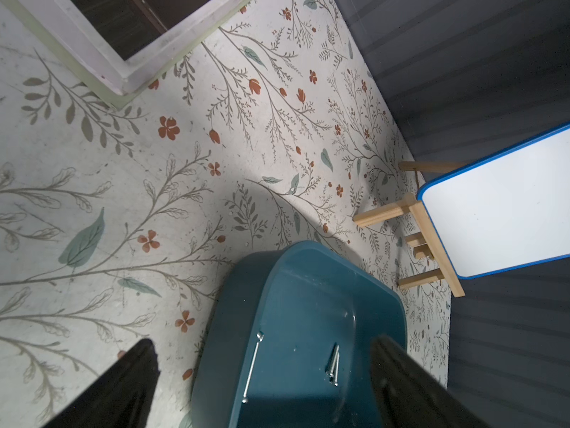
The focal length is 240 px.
Operator: Relative to the TCP, is the wooden easel off to the right? (Y/N)
Robot: Y.
Operator: For this image, determine the depth of the wooden easel. (in mm)
Robot: Approx. 339mm.
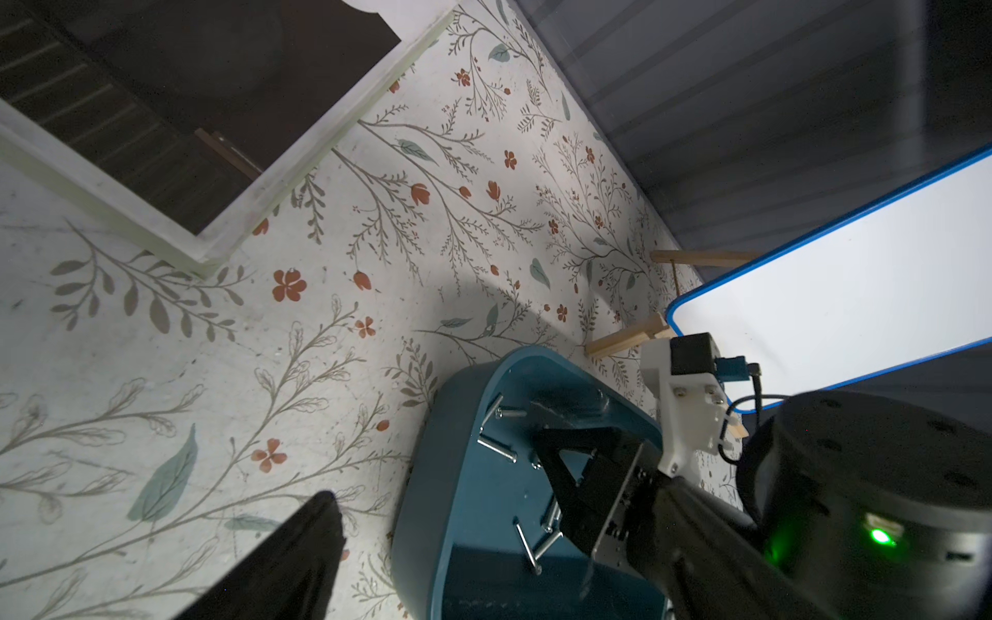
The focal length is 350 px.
Operator: Relative to the TCP, is the thin screw seen at 532,558 off to the right? (Y/N)
Robot: Y.
Operator: For this image, determine the depth of the thin screw seen at 532,558. (in mm)
Robot: Approx. 259mm.
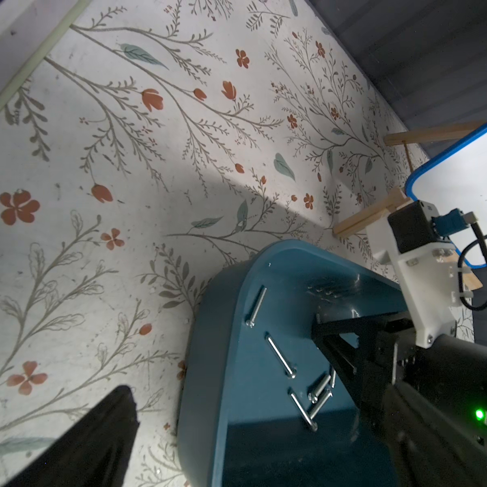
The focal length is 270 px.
Operator: For this image, determine the depth of the thin screw seen at 251,322. (in mm)
Robot: Approx. 208mm.
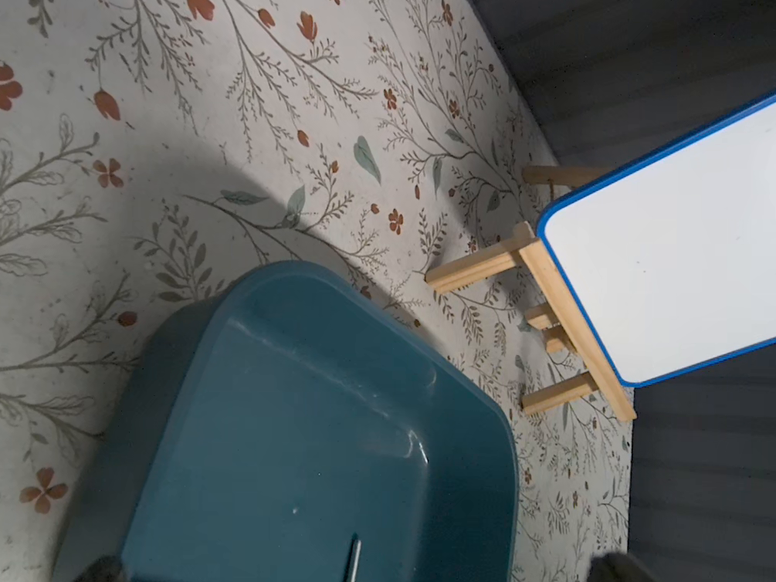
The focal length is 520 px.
Operator: For this image, determine the depth of the wooden easel seen at 574,333. (in mm)
Robot: Approx. 368mm.
